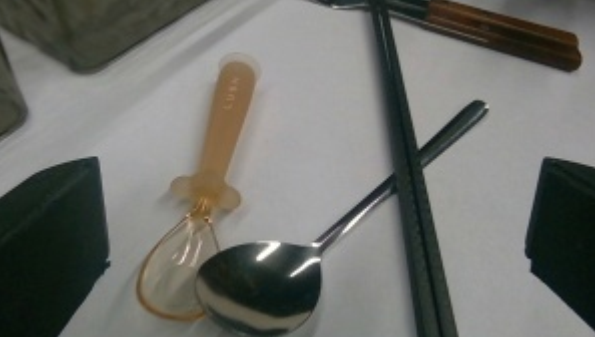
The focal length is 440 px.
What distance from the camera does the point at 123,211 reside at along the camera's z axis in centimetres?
16.7

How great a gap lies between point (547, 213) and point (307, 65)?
175mm

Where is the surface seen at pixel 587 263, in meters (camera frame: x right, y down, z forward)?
(0.049, 0.016, 0.077)

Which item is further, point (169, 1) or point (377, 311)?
point (169, 1)

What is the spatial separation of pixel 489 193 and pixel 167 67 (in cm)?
16.9

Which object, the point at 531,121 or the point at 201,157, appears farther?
the point at 531,121

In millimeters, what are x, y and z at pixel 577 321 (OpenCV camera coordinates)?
(105, 57, 171)

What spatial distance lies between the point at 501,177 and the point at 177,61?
0.565 ft

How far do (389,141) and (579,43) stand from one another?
18.6cm

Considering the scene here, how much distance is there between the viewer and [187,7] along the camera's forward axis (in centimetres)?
24.5

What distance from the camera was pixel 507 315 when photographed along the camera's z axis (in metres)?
0.168

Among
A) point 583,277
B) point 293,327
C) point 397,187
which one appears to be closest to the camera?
point 583,277

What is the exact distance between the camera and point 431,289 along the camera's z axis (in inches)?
6.49

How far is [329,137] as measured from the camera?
0.686 feet

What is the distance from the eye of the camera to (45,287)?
67 millimetres

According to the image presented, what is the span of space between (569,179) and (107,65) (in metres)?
0.204

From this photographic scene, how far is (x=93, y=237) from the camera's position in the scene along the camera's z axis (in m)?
0.080

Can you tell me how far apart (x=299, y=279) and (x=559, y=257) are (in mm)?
81

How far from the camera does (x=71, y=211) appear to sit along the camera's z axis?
0.072 metres

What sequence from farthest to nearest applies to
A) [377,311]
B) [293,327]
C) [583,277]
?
[377,311], [293,327], [583,277]

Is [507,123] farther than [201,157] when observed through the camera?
Yes

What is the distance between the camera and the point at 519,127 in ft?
0.772

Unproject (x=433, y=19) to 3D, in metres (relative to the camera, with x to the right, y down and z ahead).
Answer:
(0.087, -0.095, 0.276)
